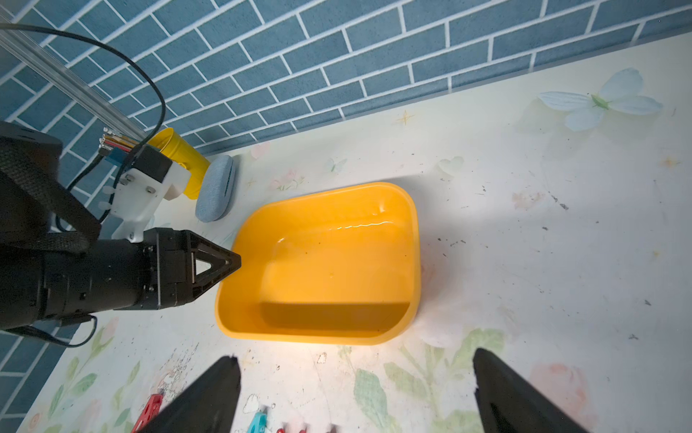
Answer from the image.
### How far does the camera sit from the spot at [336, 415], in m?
0.252 m

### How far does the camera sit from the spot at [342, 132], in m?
0.483 m

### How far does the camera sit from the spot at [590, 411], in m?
0.191 m

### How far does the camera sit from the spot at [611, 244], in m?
0.238 m

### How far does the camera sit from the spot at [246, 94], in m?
0.521 m

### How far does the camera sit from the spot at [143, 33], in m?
0.444 m

